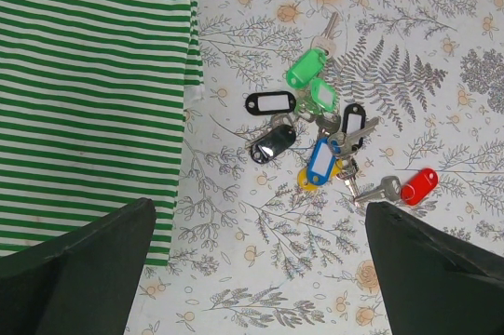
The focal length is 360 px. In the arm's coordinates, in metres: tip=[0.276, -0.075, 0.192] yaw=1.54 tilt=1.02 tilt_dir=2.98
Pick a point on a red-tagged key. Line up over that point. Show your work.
Red-tagged key: at (426, 180)
Spot straight below the gripper: (219, 210)
Gap right in the image ≈ 0.206 m
Gap up in the image ≈ 0.031 m
Image right, in the arm's axes = (cos(yaw), sin(yaw)) = (cos(1.54), sin(1.54)) = (0.031, 1.000)
Image up, in the arm's axes = (-sin(yaw), cos(yaw)) = (-1.000, 0.031)
Move = gap right * image right + gap up * image up = 0.206 * (0.031, 1.000) + 0.031 * (-1.000, 0.031) = (-0.025, 0.207) m
Goal = tip + move = (0.276, -0.075) + (-0.025, 0.207) = (0.251, 0.132) m
Distance to move = sqrt((-0.025)^2 + 0.207^2) = 0.209 m
Already lined up (within 0.02 m)? 0.209 >= 0.02, so no
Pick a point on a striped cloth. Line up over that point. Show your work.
Striped cloth: at (84, 57)
Spot straight below the gripper: (219, 210)
Gap right in the image ≈ -0.119 m
Gap up in the image ≈ 0.129 m
Image right, in the arm's axes = (cos(yaw), sin(yaw)) = (cos(1.54), sin(1.54)) = (0.031, 1.000)
Image up, in the arm's axes = (-sin(yaw), cos(yaw)) = (-1.000, 0.031)
Move = gap right * image right + gap up * image up = -0.119 * (0.031, 1.000) + 0.129 * (-1.000, 0.031) = (-0.133, -0.115) m
Goal = tip + move = (0.276, -0.075) + (-0.133, -0.115) = (0.143, -0.190) m
Distance to move = sqrt((-0.133)^2 + (-0.115)^2) = 0.176 m
Already lined up (within 0.02 m)? 0.176 >= 0.02, so no
